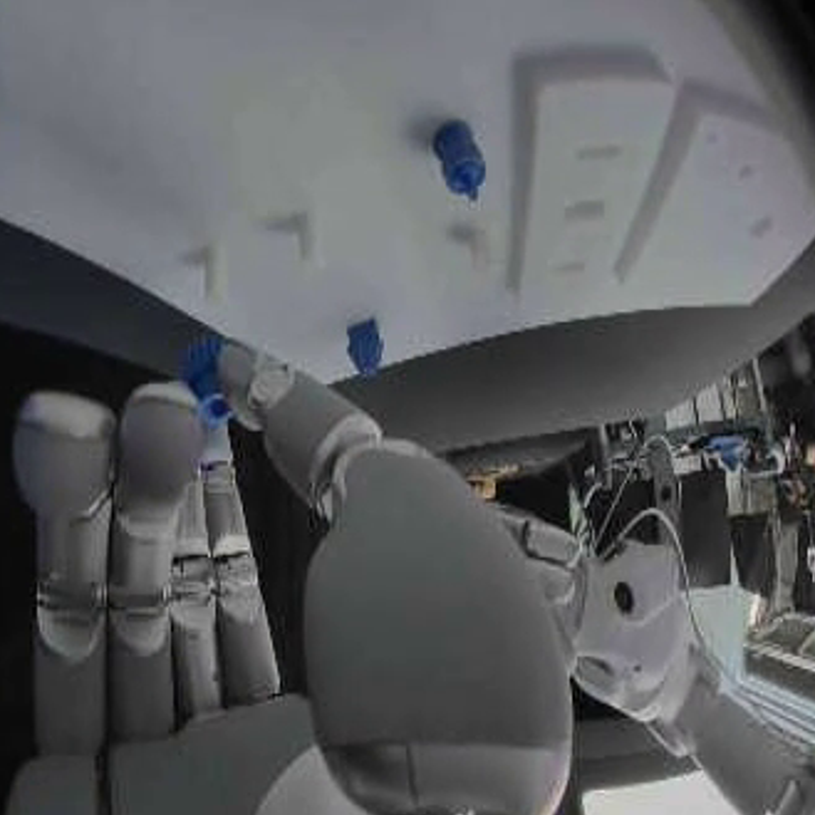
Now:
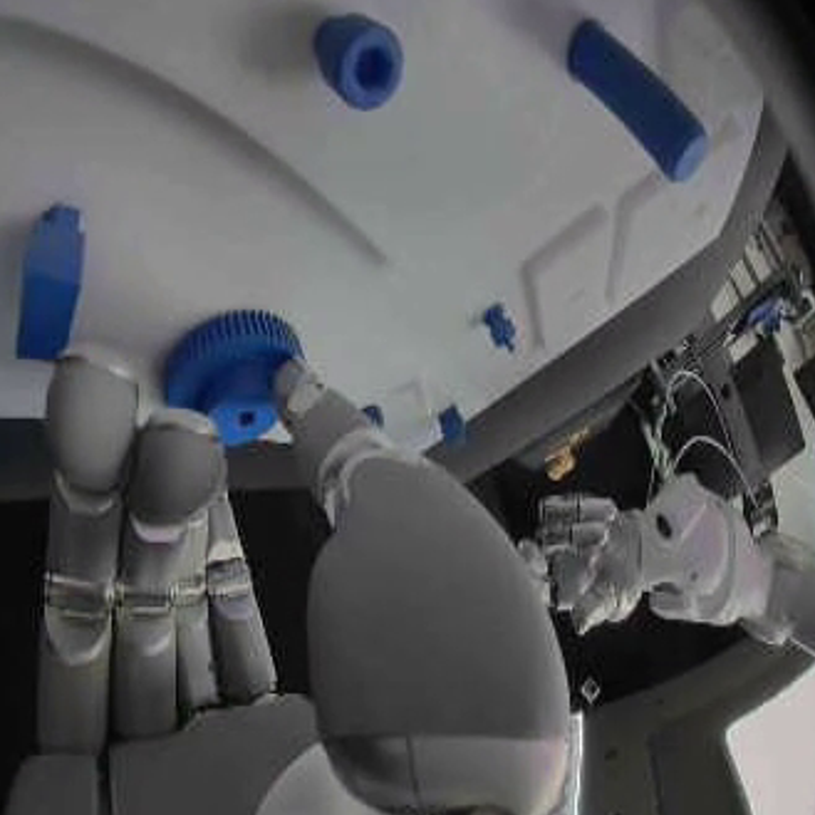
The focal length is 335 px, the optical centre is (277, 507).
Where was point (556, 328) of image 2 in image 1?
[544, 257]
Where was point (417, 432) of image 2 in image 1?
[316, 341]
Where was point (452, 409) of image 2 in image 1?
[369, 324]
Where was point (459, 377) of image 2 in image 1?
[385, 264]
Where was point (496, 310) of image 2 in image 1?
[459, 133]
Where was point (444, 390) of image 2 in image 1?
[359, 276]
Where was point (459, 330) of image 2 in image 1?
[389, 145]
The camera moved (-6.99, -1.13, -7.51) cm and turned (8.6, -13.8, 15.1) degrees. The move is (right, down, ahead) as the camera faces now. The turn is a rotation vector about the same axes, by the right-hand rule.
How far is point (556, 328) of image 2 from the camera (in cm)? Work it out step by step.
In image 1: (544, 257)
Lens distortion: too large to triangulate
Depth by eye ≈ 16.8 cm
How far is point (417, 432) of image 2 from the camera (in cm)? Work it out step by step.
In image 1: (316, 341)
Lens distortion: too large to triangulate
Depth by eye ≈ 28.0 cm
